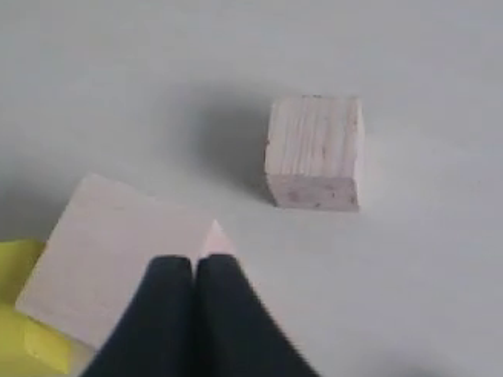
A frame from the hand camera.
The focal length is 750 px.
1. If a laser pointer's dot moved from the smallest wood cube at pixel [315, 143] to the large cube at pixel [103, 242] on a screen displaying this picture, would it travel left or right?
left
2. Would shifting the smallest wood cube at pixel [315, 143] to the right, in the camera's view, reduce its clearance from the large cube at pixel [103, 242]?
no
